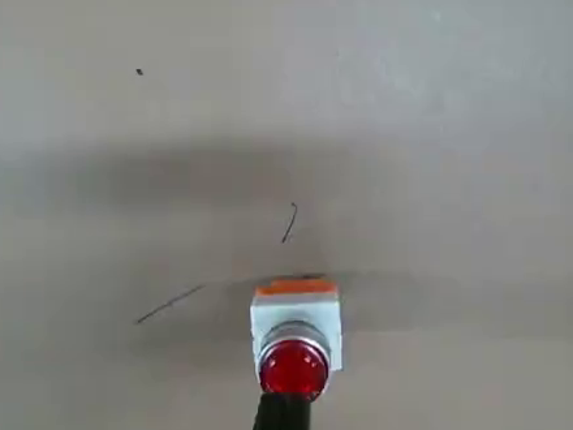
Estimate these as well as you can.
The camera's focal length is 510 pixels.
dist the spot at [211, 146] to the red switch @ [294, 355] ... 10.9 centimeters.
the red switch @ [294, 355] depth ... 18.2 centimeters.
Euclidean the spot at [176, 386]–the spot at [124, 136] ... 13.1 centimeters.
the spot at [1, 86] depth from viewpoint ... 24.1 centimeters.
